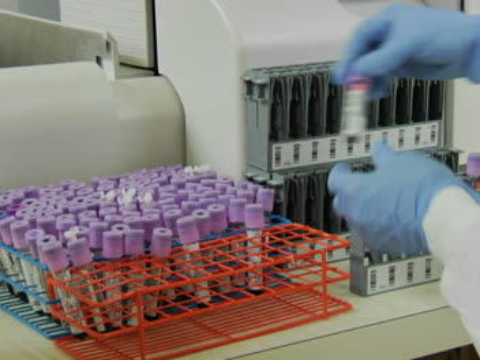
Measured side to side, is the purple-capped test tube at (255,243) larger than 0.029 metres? no
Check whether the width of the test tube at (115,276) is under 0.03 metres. yes
